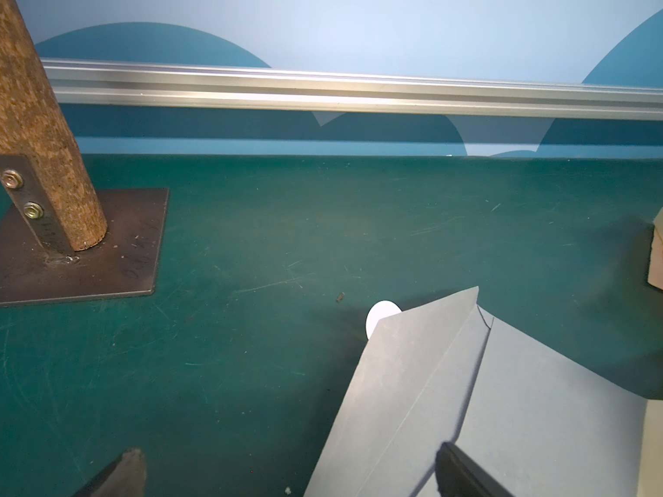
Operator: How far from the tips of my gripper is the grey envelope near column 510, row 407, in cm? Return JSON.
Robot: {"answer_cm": 16.4}
